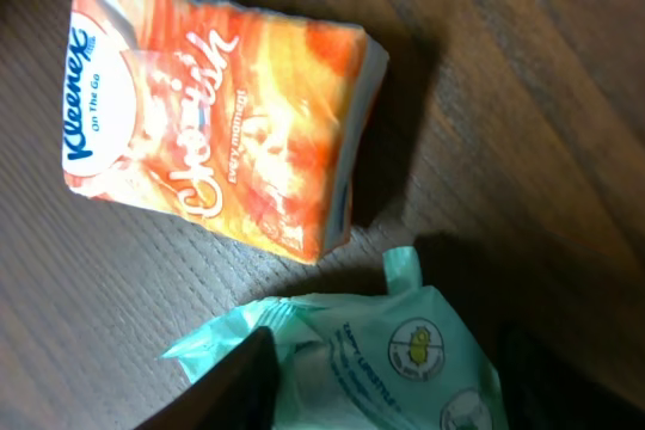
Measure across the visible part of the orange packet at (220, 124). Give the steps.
True size ~ 6.9 cm
Edge pixels: (63, 97), (356, 149)
Apparent size = sqrt((356 - 63)**2 + (149 - 97)**2) = 298 px
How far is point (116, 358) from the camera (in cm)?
13.4
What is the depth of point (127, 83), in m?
0.085
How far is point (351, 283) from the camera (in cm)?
11.4
